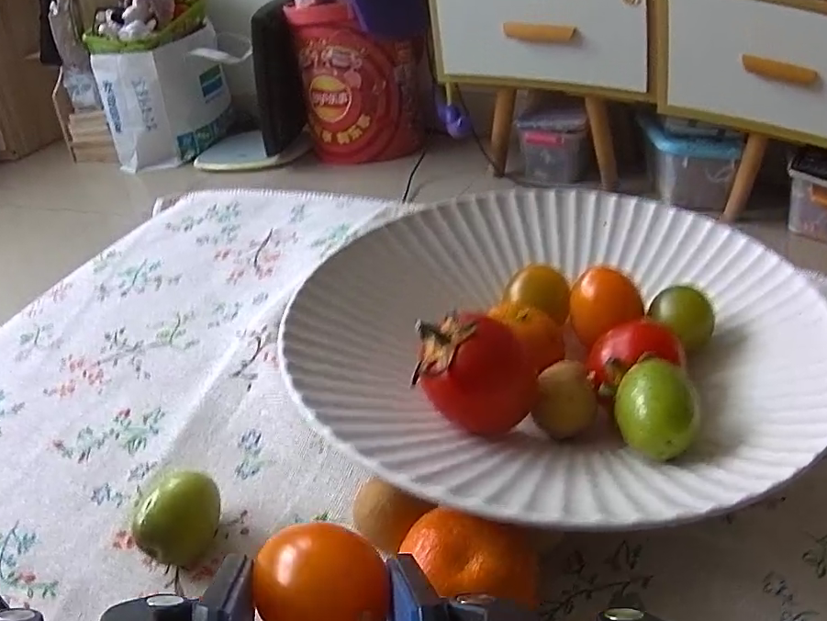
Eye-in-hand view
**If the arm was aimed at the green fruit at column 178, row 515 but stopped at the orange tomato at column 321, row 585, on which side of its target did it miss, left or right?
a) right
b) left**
a)

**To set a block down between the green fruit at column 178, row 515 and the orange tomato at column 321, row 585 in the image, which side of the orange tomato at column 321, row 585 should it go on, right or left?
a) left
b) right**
a)

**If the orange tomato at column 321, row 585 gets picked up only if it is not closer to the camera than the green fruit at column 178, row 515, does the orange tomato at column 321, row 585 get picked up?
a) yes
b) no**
b)

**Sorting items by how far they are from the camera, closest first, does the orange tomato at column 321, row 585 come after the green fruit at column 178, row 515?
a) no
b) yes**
a)

